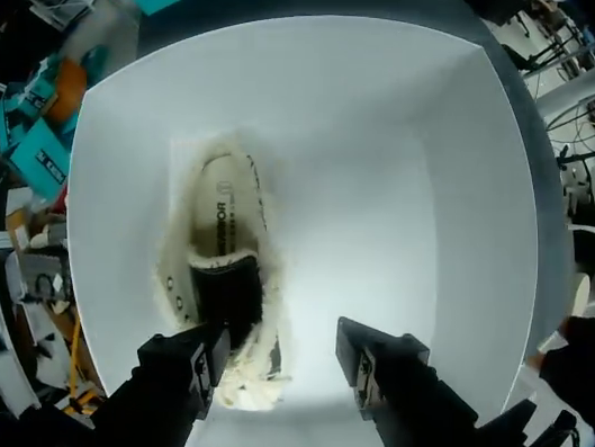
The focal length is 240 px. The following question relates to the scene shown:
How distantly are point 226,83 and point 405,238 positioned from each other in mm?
218

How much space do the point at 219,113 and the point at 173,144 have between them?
2.92 inches

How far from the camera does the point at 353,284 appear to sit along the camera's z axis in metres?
0.227

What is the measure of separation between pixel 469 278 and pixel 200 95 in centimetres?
29.3

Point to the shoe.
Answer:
[222, 231]

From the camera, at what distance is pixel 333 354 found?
0.225 meters

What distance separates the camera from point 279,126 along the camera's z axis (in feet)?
0.763

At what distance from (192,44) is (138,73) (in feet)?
0.145

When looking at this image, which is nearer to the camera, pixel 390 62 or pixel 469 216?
pixel 390 62

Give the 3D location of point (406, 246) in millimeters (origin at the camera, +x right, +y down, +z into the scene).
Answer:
(114, 22, 228)

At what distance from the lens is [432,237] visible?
0.750 feet

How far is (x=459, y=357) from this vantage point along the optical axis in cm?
17.7

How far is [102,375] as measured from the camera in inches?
3.82

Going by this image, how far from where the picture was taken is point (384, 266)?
0.748ft

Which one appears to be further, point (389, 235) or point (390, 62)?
point (389, 235)

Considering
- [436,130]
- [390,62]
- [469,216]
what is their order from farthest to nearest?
1. [436,130]
2. [469,216]
3. [390,62]

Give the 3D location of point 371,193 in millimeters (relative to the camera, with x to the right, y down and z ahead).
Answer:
(75, -31, 231)

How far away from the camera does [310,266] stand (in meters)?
0.229
